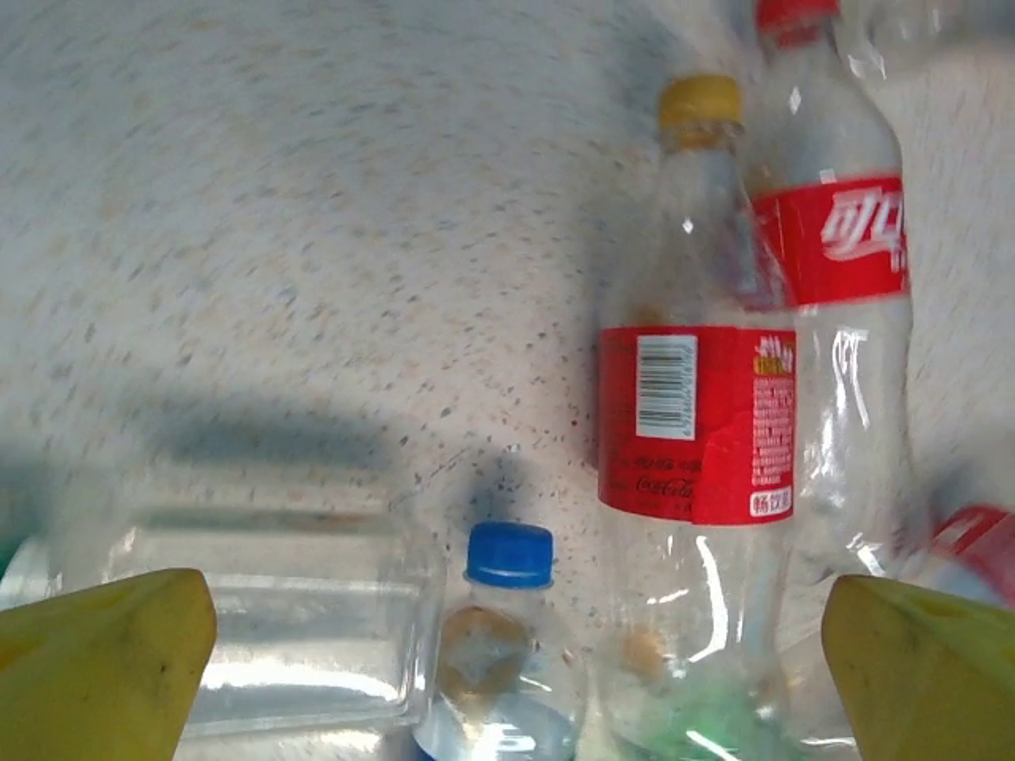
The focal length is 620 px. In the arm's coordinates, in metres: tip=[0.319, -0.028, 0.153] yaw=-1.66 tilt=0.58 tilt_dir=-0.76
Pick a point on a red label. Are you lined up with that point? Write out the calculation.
Red label: pixel (695, 400)
Where the gripper would land: (372, 464)
Error right in the image ≈ 0.093 m
Error up in the image ≈ 0.024 m
Image right, in the arm's axes = (cos(yaw), sin(yaw)) = (cos(-1.66), sin(-1.66)) = (-0.089, -0.996)
Image up, in the arm's axes = (-sin(yaw), cos(yaw)) = (0.996, -0.089)
Move = error right × image right + error up × image up = 0.093 × (-0.089, -0.996) + 0.024 × (0.996, -0.089) = (0.016, -0.095) m
New position = tip + move = (0.319, -0.028) + (0.016, -0.095) = (0.335, -0.123) m
Length of the move = √(0.016² + (-0.095)²) = 0.096 m
Lined up (within 0.02 m)? 0.096 ≥ 0.02, so no
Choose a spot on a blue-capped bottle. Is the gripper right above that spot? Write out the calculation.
Blue-capped bottle: pixel (513, 680)
Where the gripper would land: (372, 464)
Error right in the image ≈ 0.044 m
Error up in the image ≈ -0.075 m
Image right, in the arm's axes = (cos(yaw), sin(yaw)) = (cos(-1.66), sin(-1.66)) = (-0.089, -0.996)
Image up, in the arm's axes = (-sin(yaw), cos(yaw)) = (0.996, -0.089)
Move = error right × image right + error up × image up = 0.044 × (-0.089, -0.996) + (-0.075) × (0.996, -0.089) = (-0.079, -0.037) m
New position = tip + move = (0.319, -0.028) + (-0.079, -0.037) = (0.240, -0.065) m
Length of the move = √((-0.079)² + (-0.037)²) = 0.087 m
Lined up (within 0.02 m)? 0.087 ≥ 0.02, so no
